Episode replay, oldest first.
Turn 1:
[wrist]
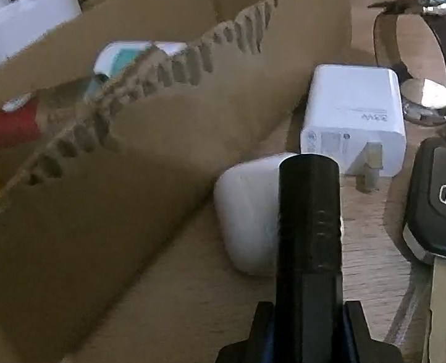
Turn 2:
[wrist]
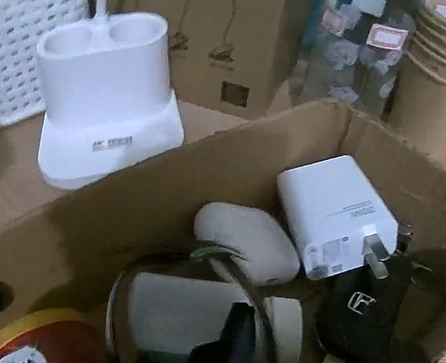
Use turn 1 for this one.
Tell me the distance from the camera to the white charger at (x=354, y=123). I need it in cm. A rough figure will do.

~15 centimetres.

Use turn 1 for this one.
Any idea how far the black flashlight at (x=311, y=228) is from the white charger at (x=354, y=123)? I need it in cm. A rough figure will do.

~6 centimetres.

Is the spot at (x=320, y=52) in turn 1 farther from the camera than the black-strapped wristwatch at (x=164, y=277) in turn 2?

Yep.

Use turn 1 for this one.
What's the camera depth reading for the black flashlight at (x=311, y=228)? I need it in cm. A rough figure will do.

~12 centimetres.

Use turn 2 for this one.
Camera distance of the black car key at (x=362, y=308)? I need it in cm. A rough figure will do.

~16 centimetres.

